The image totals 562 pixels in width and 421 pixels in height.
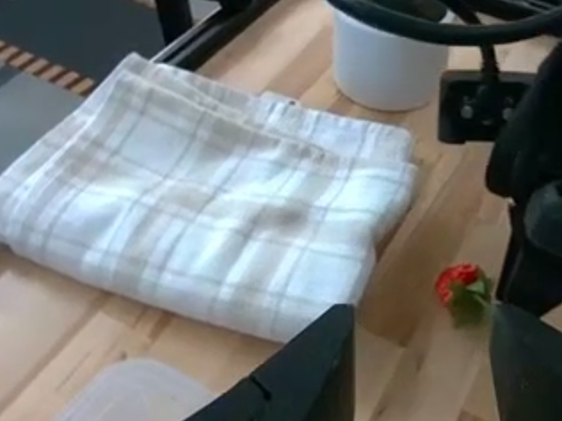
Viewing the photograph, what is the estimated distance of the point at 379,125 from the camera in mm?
442

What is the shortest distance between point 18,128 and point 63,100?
157mm

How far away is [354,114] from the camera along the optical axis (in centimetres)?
48.2

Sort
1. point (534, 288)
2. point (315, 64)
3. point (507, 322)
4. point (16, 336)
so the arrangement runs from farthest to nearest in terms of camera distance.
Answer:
point (315, 64) → point (16, 336) → point (534, 288) → point (507, 322)

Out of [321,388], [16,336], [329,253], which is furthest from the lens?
[16,336]

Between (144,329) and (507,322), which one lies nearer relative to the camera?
(507,322)

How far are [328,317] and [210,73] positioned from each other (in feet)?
1.479

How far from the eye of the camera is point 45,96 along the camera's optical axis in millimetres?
1900

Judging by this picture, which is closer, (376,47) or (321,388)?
(321,388)

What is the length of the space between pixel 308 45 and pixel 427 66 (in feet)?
0.451

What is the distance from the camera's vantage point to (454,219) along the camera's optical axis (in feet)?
1.326

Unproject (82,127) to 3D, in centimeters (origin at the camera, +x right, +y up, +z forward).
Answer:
(-13.3, 5.7, 42.6)

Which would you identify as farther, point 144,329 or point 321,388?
point 144,329

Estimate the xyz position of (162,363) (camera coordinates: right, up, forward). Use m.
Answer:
(-0.068, -0.090, 0.352)

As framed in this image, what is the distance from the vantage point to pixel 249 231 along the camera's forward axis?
369mm

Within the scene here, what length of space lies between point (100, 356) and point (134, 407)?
0.044 m

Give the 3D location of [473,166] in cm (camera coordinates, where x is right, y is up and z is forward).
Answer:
(15.2, 3.5, 43.6)

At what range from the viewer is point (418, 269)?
0.379m

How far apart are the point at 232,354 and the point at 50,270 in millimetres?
137

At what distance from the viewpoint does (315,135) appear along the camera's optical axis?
1.449ft

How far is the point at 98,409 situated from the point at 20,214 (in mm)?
144

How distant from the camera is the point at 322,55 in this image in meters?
0.536

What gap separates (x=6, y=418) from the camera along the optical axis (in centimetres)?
33.9
